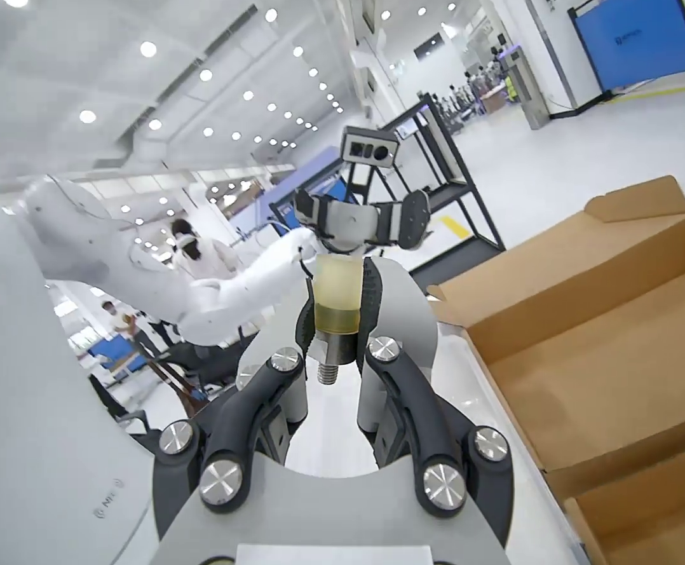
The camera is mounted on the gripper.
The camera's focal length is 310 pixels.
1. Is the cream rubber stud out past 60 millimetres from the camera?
Yep
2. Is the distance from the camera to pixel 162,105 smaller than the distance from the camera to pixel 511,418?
Nope
